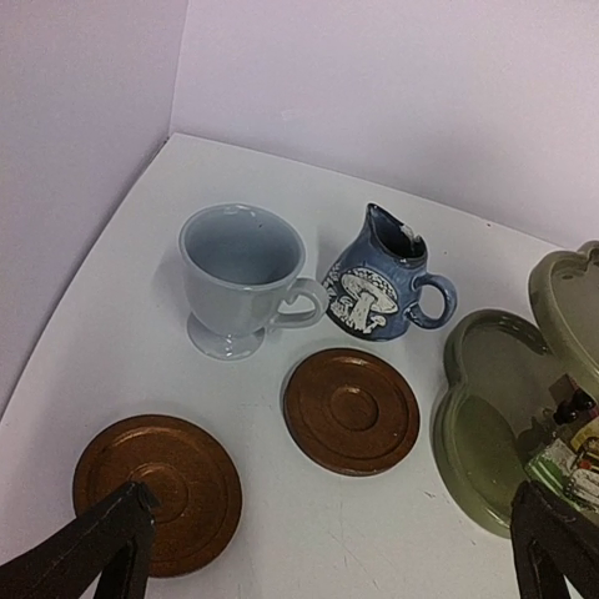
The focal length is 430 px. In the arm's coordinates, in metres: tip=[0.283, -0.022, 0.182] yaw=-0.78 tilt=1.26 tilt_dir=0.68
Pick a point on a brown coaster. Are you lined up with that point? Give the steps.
Brown coaster: pixel (165, 452)
Where the gripper would land if lowered straight down: (239, 583)
Gap right in the picture ~ -0.059 m
Gap up in the picture ~ 0.078 m
Picture right, in the arm's axes = (cos(yaw), sin(yaw)) = (cos(-0.78), sin(-0.78)) = (0.711, -0.703)
Picture up, in the arm's axes = (-sin(yaw), cos(yaw)) = (0.703, 0.711)
Move = gap right * picture right + gap up * picture up = -0.059 * (0.711, -0.703) + 0.078 * (0.703, 0.711) = (0.013, 0.097) m
New position = tip + move = (0.283, -0.022) + (0.013, 0.097) = (0.296, 0.075) m
Length of the move = sqrt(0.013**2 + 0.097**2) = 0.098 m
Lined up (within 0.02 m)? 0.098 >= 0.02, so no
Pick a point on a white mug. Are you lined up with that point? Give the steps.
White mug: pixel (242, 252)
Where the gripper would land if lowered straight down: (239, 583)
Gap right in the picture ~ -0.036 m
Gap up in the picture ~ 0.226 m
Picture right, in the arm's axes = (cos(yaw), sin(yaw)) = (cos(-0.78), sin(-0.78)) = (0.711, -0.703)
Picture up, in the arm's axes = (-sin(yaw), cos(yaw)) = (0.703, 0.711)
Move = gap right * picture right + gap up * picture up = -0.036 * (0.711, -0.703) + 0.226 * (0.703, 0.711) = (0.133, 0.186) m
New position = tip + move = (0.283, -0.022) + (0.133, 0.186) = (0.416, 0.164) m
Length of the move = sqrt(0.133**2 + 0.186**2) = 0.229 m
Lined up (within 0.02 m)? 0.229 >= 0.02, so no
